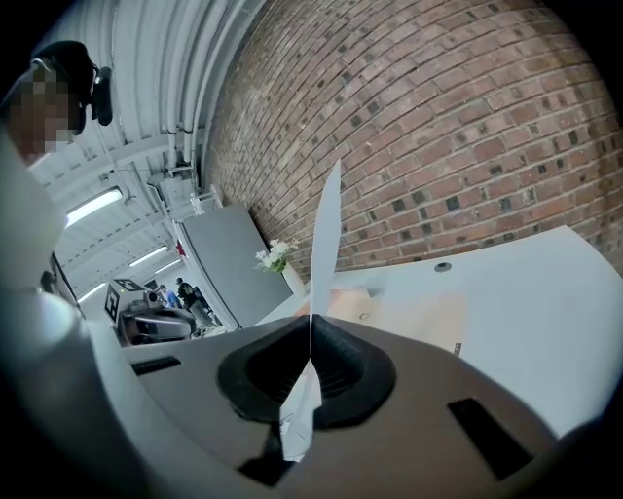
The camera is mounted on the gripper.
Depth to the spot at (296, 305), please. No need to be exact. 28 inches
What's the camera depth reading for the spot at (279, 189)? No need to be exact. 35 inches
As seen in the photo, which lies farther from the camera: the spot at (224, 237) or the spot at (423, 254)? the spot at (224, 237)
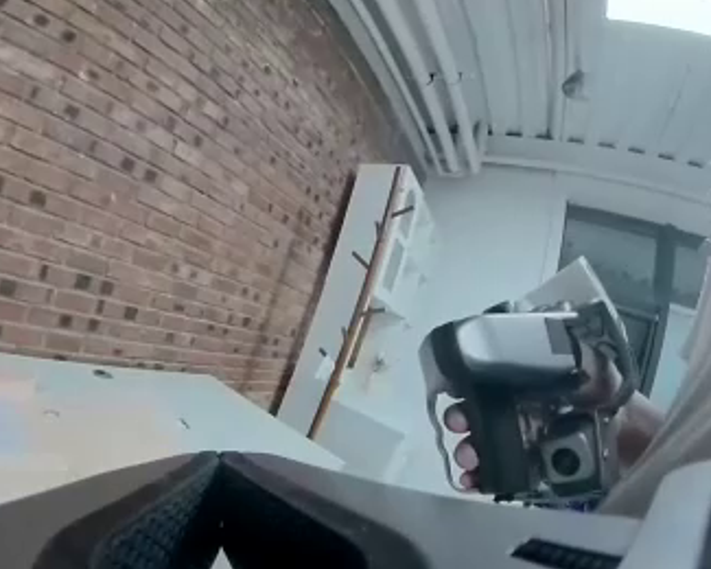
Depth to the spot at (381, 191), please. No need to be exact. 67 inches
What's the camera depth reading for the spot at (84, 167)? No need to be exact. 24 inches
As seen in the photo, which lies farther from the camera: the spot at (16, 432) or the spot at (473, 224)? the spot at (473, 224)
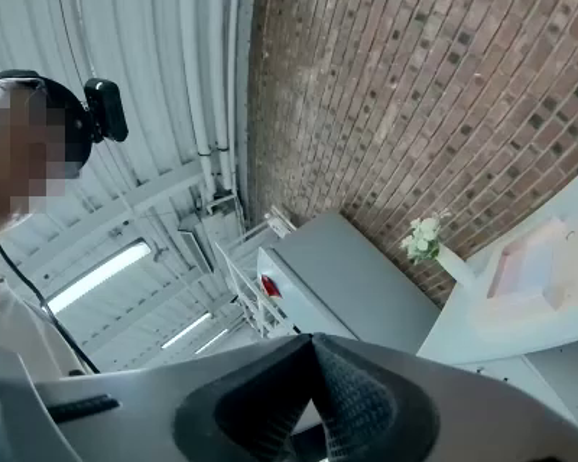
Depth to the spot at (461, 240), please. No need to be exact. 33 inches
What's the camera depth reading for the spot at (328, 211)? No need to be exact. 53 inches
As seen in the photo, which lies farther from the camera: the spot at (137, 117) or the spot at (447, 160)? the spot at (137, 117)
